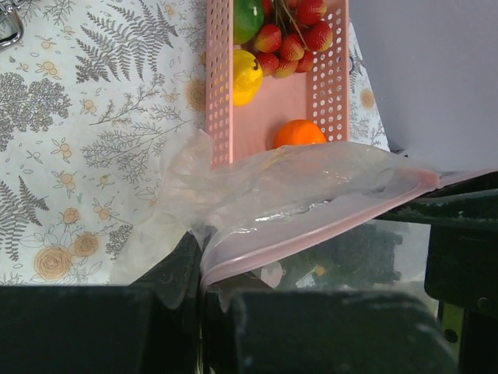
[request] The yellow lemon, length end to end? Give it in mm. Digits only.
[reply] 66
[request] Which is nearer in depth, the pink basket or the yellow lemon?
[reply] yellow lemon
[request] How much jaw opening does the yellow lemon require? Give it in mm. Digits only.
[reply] 39
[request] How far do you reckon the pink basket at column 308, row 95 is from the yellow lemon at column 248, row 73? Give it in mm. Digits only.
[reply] 189
